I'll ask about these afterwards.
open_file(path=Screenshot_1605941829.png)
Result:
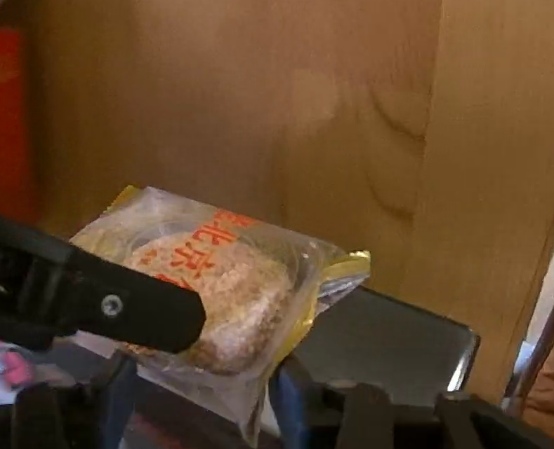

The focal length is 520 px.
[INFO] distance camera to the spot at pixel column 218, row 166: 0.372 meters
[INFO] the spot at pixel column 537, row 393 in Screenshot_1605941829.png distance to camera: 0.302 meters
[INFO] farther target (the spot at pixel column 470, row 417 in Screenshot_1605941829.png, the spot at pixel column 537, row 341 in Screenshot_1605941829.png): The spot at pixel column 537, row 341 in Screenshot_1605941829.png
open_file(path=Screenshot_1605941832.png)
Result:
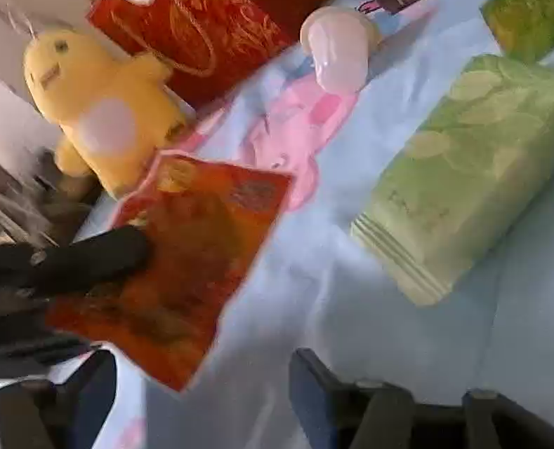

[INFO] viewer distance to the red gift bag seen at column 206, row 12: 0.524 meters
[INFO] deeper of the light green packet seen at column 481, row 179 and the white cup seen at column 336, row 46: The white cup
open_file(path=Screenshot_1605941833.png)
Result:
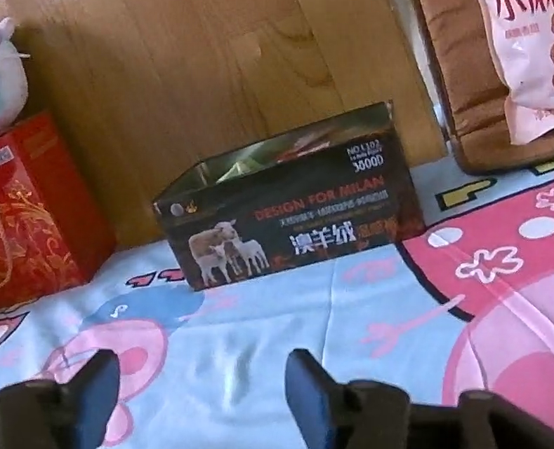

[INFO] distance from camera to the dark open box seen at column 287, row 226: 0.392 meters
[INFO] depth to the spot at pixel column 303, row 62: 0.539 meters
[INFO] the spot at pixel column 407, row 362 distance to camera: 0.258 meters
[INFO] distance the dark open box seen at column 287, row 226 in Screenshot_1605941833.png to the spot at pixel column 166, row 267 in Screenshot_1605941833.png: 0.171 meters
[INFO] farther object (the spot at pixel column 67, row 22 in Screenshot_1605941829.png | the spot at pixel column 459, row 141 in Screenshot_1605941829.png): The spot at pixel column 67, row 22 in Screenshot_1605941829.png
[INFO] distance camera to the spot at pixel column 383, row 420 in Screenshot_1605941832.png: 0.080 meters
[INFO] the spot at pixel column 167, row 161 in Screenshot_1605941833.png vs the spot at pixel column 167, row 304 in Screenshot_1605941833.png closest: The spot at pixel column 167, row 304 in Screenshot_1605941833.png
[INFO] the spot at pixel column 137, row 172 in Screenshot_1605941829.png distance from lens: 0.406 meters
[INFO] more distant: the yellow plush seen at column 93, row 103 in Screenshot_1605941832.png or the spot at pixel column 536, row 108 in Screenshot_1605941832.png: The yellow plush seen at column 93, row 103 in Screenshot_1605941832.png
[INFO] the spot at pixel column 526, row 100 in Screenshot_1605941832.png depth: 0.136 meters
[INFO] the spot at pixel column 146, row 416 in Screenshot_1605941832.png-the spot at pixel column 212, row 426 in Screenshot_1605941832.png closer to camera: The spot at pixel column 212, row 426 in Screenshot_1605941832.png
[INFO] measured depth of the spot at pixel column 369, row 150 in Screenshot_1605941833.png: 0.358 meters
